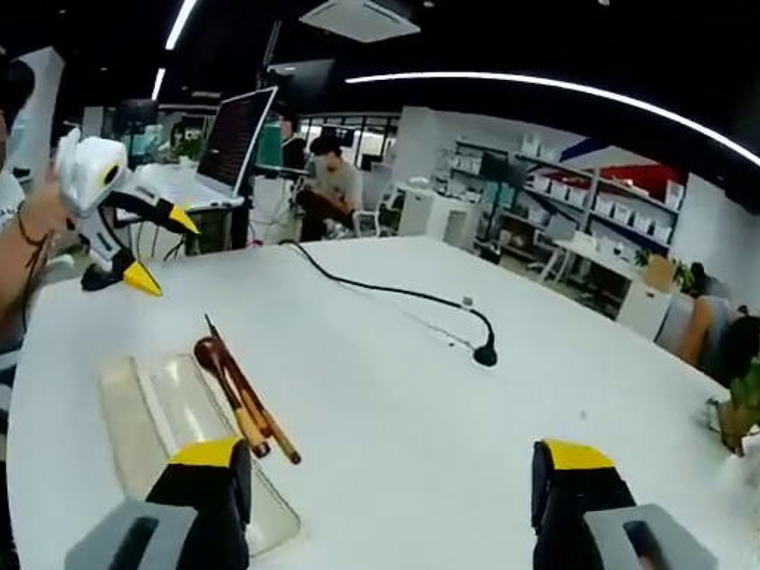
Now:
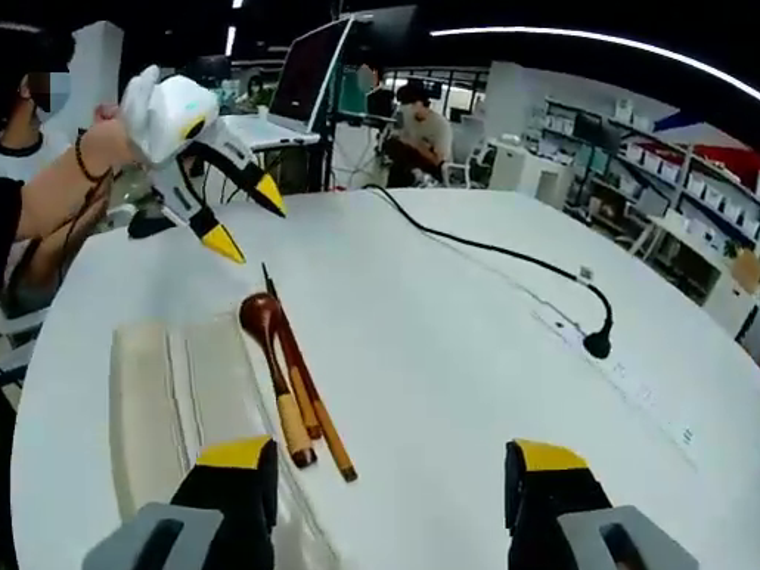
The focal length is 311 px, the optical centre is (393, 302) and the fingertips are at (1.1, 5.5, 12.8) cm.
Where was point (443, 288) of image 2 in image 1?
[352, 325]
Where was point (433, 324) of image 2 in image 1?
[345, 352]
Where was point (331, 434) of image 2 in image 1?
[277, 432]
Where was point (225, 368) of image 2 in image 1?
[189, 394]
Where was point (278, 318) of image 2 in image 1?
[225, 356]
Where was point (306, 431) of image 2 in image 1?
[260, 432]
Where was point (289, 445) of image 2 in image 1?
[249, 442]
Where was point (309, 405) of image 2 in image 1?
[258, 414]
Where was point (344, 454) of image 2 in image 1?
[289, 444]
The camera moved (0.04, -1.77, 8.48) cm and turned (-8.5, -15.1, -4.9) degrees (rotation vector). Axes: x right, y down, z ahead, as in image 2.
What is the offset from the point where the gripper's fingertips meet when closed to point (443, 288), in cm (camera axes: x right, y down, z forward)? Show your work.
Match in image 1: (352, 325)
Lens distortion: small
Corrected for the turn = (352, 325) rotated by (8.5, 15.1, 4.9) degrees = (435, 279)
Shift in y = 279 - 288 = -9 px, too small to triangulate
Estimated depth ≈ 36.1 cm
Right of the camera = (x - centre x) × depth / focal length = (443 - 393) × 36.1 / 311 = 5.8 cm
Down from the camera = (y - centre y) × depth / focal length = (288 - 302) × 36.1 / 311 = -1.6 cm
From the fingertips = (right, down, depth) - fingertips = (5.8, -1.6, 36.1) - (1.1, 5.5, 12.8) = (4.7, -7.1, 23.3) cm
Between the fingers? no
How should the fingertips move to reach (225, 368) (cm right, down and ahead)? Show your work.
Match in image 1: (189, 394)
Lens distortion: too large to triangulate
Estimated depth ≈ 21.8 cm
Right of the camera ≈ -13.5 cm
Down from the camera ≈ 5.2 cm
From the fingertips = (right, down, depth) - fingertips = (-13.5, 5.2, 21.8) - (1.1, 5.5, 12.8) = (-14.6, -0.3, 9.0) cm
Between the fingers? no
